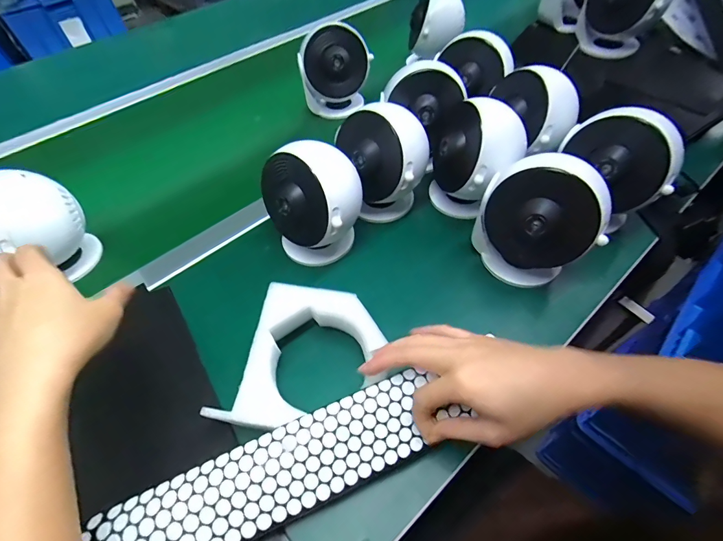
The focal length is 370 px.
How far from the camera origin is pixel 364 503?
0.283 m

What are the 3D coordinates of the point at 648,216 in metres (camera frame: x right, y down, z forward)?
(0.349, -0.066, 0.446)

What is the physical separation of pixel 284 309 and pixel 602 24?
685mm

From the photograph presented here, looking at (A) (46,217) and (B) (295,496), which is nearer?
(B) (295,496)

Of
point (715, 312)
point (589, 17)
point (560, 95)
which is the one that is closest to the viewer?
point (560, 95)

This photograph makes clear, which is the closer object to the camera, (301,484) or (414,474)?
(301,484)

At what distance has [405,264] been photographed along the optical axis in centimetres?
45.1

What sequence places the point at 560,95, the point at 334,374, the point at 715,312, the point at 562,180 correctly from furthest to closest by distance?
1. the point at 715,312
2. the point at 560,95
3. the point at 334,374
4. the point at 562,180

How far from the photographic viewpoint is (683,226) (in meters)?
0.471

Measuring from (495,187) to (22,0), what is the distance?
200.7cm

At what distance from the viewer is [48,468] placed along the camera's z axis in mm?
194

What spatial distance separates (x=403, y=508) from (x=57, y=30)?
2.122 meters

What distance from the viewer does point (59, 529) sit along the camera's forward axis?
189 mm

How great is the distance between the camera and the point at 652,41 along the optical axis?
2.004 ft

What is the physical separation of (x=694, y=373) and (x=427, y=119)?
35.7 centimetres

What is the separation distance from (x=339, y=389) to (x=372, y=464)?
0.092m

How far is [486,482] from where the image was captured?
1.257 ft

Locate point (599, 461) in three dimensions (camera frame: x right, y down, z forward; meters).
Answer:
(0.198, 0.159, 0.305)

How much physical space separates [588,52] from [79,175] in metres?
0.794

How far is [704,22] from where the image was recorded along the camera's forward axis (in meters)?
0.557

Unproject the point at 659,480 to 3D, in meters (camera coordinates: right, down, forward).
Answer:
(0.225, 0.158, 0.276)

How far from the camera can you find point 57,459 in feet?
0.655

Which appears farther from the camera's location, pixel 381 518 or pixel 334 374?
pixel 334 374
